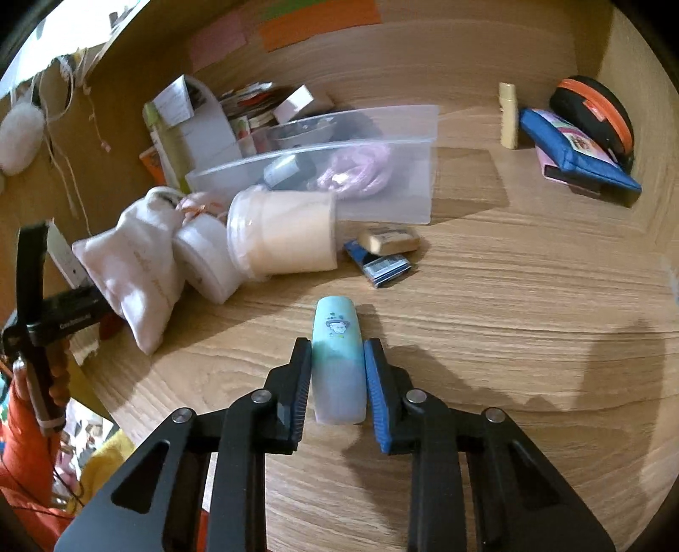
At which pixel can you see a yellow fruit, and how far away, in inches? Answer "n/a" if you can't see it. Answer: n/a
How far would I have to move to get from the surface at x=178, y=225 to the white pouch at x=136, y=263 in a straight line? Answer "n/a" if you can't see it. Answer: Approximately 1.7 inches
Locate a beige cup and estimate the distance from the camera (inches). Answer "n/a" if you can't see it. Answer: x=288, y=231, 6.0 inches
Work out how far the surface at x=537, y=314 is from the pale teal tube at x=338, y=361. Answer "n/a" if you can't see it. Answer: Approximately 4.6 inches
